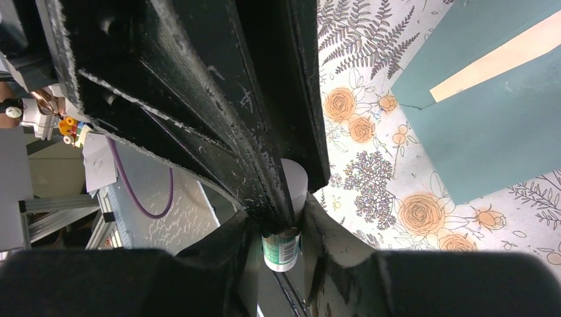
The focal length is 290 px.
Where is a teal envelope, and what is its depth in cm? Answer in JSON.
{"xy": [489, 132], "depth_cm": 23.9}
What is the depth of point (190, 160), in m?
0.103
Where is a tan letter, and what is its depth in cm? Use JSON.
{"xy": [493, 63], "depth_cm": 23.6}
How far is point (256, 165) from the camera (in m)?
0.085
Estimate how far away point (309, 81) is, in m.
0.095
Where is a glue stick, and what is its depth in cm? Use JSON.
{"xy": [281, 249], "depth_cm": 13.3}
